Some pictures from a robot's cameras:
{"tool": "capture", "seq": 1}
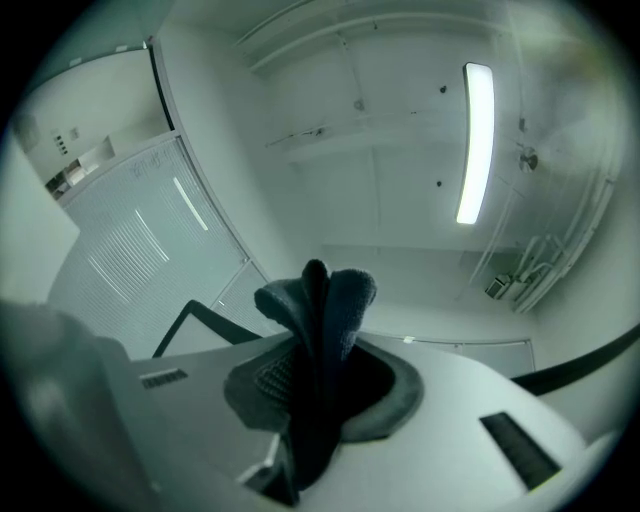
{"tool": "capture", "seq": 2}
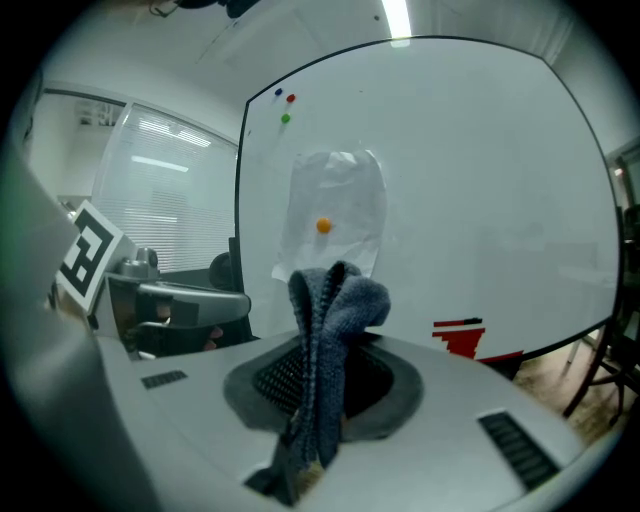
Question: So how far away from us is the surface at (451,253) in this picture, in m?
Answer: 0.21

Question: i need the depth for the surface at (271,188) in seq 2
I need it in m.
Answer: 0.36

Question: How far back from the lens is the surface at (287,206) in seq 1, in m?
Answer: 1.95

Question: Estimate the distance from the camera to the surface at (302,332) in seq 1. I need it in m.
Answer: 0.08

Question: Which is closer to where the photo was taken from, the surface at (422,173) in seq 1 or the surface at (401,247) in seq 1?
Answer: surface at (422,173) in seq 1

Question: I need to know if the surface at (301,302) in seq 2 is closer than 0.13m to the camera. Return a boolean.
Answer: True

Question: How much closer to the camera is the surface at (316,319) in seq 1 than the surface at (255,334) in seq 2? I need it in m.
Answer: 0.33

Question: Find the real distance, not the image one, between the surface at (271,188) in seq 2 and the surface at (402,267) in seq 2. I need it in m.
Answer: 0.35

